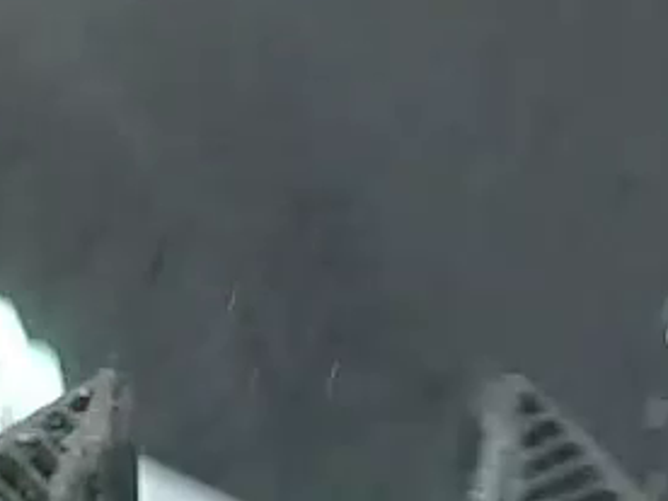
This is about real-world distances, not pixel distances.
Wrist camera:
Euclidean distance the spot at pixel column 177, row 100 to the spot at pixel column 482, row 361:
13.3 cm.
line length the spot at pixel column 565, row 352 to the spot at pixel column 499, row 160:
6.9 cm.
distance from camera to the spot at pixel column 294, row 197:
36.6 cm.
distance camera to the spot at pixel column 298, row 226:
36.3 cm.
distance from camera to the spot at pixel column 499, row 160:
39.0 cm.
measured depth of the spot at pixel column 565, row 352:
37.7 cm.
the spot at pixel column 177, row 100 distance from viewpoint:
36.3 cm.
